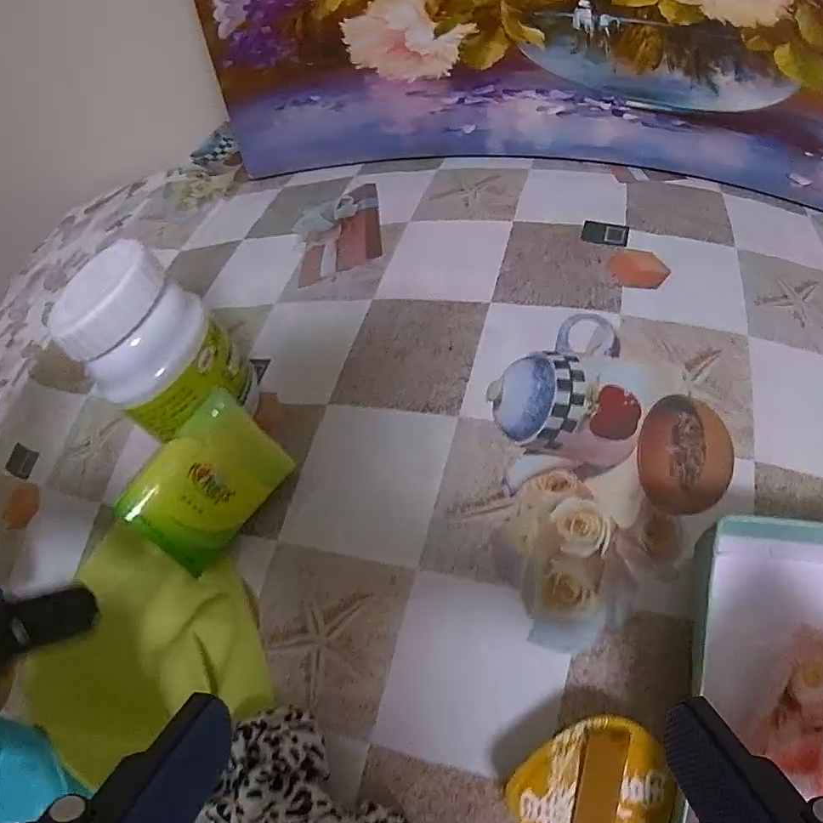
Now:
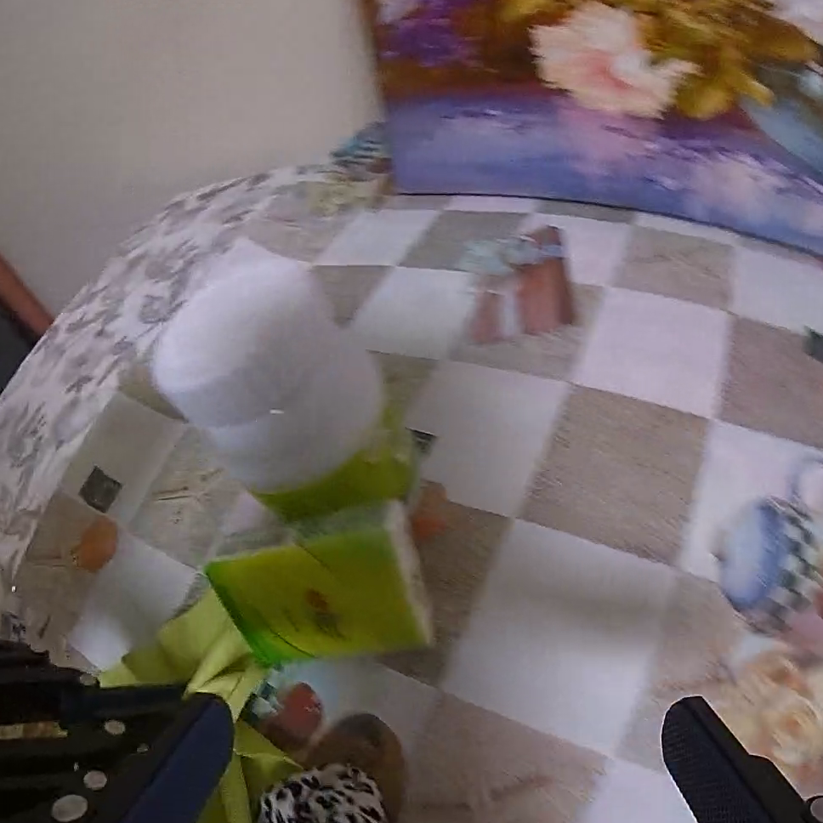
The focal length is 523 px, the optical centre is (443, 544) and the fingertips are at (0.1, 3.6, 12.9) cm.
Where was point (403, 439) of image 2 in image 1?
[246, 366]
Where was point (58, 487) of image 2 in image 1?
out of view
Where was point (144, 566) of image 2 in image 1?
[61, 511]
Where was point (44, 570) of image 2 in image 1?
out of view
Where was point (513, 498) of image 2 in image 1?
[328, 390]
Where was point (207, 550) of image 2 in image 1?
[107, 485]
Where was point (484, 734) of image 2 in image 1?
[314, 568]
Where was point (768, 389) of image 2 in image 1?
[542, 272]
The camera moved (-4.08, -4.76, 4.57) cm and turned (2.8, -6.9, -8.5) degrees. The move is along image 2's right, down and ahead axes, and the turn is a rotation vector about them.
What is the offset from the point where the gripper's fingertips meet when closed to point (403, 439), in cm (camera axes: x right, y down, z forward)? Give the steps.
Match in image 1: (246, 366)
Lens distortion: too large to triangulate
Depth ≈ 17.3 cm
Right of the camera = (x − centre x) × depth / focal length = (403 − 443) × 17.3 / 523 = -1.3 cm
Down from the camera = (y − centre y) × depth / focal length = (439 − 544) × 17.3 / 523 = -3.5 cm
Offset = (right, down, depth) − fingertips = (-1.3, -3.5, 17.3) − (0.1, 3.6, 12.9) = (-1.4, -7.1, 4.4) cm
Between the fingers? no
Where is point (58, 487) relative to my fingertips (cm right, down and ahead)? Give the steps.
Match in image 1: out of view, so can't triangulate
Depth ≈ 23.7 cm
Right of the camera ≈ -21.9 cm
Down from the camera ≈ -3.2 cm
Offset = (right, down, depth) − fingertips = (-21.9, -3.2, 23.7) − (0.1, 3.6, 12.9) = (-22.0, -6.8, 10.8) cm
Between the fingers? no
